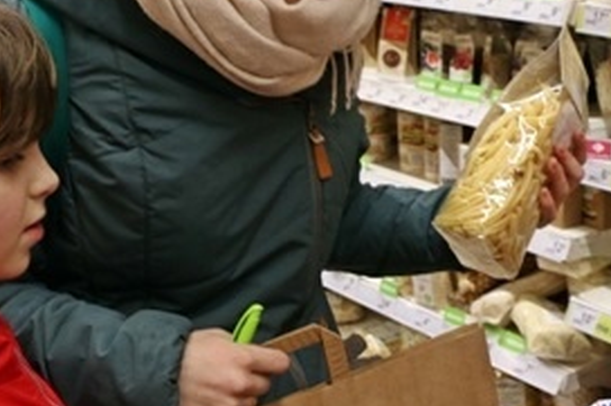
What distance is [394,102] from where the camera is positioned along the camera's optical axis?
2766 millimetres

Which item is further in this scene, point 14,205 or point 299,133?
point 299,133

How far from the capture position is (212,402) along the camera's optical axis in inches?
44.2

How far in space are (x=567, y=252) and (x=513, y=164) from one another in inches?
37.1

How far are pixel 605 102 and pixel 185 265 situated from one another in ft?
4.34

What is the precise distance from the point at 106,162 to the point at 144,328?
19 centimetres

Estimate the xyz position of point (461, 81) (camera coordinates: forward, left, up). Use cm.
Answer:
(264, -37, 28)

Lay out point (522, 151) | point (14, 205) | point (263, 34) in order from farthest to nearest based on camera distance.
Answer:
point (522, 151) > point (263, 34) > point (14, 205)

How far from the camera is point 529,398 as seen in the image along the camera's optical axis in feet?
8.66

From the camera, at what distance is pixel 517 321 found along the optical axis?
252 centimetres

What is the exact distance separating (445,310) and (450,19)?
27.8 inches

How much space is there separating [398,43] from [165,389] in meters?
1.84

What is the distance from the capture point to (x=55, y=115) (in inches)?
45.5

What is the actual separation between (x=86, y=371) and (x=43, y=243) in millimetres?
187

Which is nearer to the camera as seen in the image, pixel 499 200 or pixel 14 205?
pixel 14 205

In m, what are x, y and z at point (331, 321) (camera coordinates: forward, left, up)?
(1.47, -0.03, -0.16)

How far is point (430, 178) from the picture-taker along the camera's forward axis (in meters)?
2.92

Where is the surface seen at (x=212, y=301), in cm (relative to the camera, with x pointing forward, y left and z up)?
(130, 11, -11)

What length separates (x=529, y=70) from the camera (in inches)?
62.8

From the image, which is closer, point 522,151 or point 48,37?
point 48,37

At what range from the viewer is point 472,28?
2.65 m

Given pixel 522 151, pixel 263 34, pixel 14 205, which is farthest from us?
pixel 522 151

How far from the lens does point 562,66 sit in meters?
1.54
